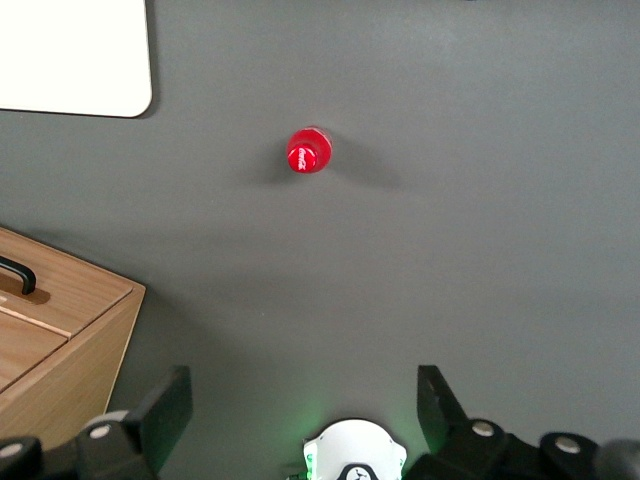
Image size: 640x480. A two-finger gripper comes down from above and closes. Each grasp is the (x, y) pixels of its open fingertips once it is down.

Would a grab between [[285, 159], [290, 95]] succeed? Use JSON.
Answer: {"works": false, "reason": "finger_hits_object"}

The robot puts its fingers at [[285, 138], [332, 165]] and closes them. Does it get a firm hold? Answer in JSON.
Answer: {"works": true}

